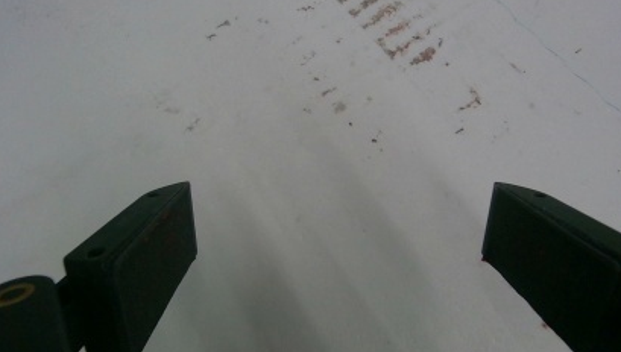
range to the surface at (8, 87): 6.0 in
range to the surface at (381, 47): 6.7 in
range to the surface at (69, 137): 5.7 in
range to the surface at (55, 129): 5.7 in
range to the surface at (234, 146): 5.8 in
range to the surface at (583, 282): 2.6 in
